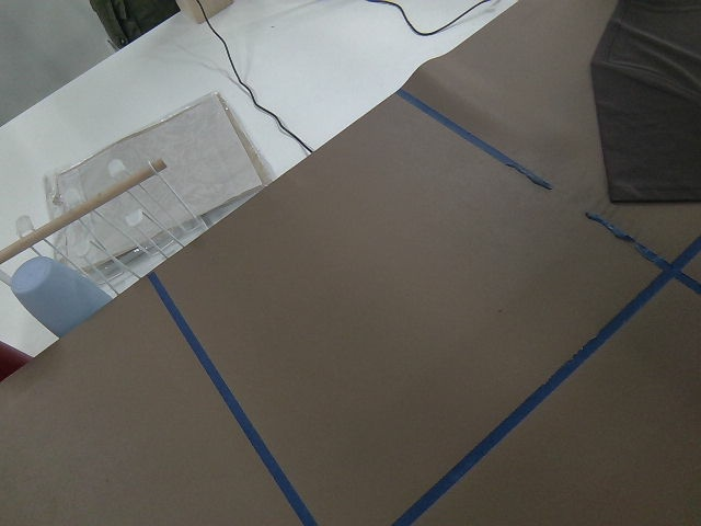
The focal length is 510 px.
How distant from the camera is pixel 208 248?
0.619 metres

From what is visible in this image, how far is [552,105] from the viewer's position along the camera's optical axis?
2.027 feet

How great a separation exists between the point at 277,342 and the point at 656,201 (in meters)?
0.418

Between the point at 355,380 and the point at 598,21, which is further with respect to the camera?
the point at 598,21

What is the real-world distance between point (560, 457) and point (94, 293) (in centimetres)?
55.3

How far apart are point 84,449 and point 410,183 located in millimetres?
452

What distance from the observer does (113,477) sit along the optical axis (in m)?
0.495

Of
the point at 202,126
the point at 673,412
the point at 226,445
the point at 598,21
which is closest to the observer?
the point at 673,412

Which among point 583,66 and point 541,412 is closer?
point 541,412

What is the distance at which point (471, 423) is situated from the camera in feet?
1.474

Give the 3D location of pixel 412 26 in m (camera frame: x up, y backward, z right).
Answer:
(0.435, -0.927, 0.112)

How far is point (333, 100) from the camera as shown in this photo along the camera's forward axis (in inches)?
34.12

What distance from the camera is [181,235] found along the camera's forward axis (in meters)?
0.762

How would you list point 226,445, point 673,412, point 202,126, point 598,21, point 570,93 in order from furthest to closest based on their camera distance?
point 202,126, point 598,21, point 570,93, point 226,445, point 673,412

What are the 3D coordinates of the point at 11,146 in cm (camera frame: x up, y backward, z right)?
(23.5, -99.7, -66.7)

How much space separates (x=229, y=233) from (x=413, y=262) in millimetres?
231

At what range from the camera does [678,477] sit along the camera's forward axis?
1.296 feet

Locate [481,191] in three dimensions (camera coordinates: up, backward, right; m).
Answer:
(0.084, -0.576, 0.147)

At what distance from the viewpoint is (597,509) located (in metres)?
0.396

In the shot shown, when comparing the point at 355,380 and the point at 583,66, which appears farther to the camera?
the point at 583,66

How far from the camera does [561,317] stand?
1.579 ft

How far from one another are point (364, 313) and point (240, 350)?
0.136 meters

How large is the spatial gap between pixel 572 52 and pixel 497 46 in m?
0.096
